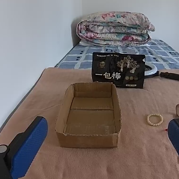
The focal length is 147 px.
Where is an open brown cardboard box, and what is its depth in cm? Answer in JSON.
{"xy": [88, 117], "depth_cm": 47.1}
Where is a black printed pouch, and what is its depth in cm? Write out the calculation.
Pixel: (119, 72)
Edge pixels: (91, 67), (144, 72)
Span in pixels = √((144 − 91)² + (72 − 67)²) = 53 px
True span ≈ 23.8 cm
Depth = focal length × true span ÷ span in pixels = 147 × 23.8 ÷ 53 = 66.0 cm
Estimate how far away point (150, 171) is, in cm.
28.9
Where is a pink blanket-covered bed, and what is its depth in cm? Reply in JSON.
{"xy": [129, 176], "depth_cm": 28.4}
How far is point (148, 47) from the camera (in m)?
1.386
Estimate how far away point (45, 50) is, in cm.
79.0
